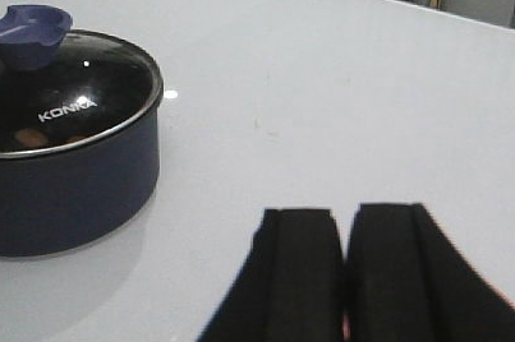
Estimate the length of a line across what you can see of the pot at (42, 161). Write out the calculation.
Actual size ≈ 16.5 cm
Edges: (43, 7), (43, 253)
Size in pixels = 253 - 7 = 246 px
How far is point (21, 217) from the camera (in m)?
0.385
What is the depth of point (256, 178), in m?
0.510
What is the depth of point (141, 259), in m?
0.424
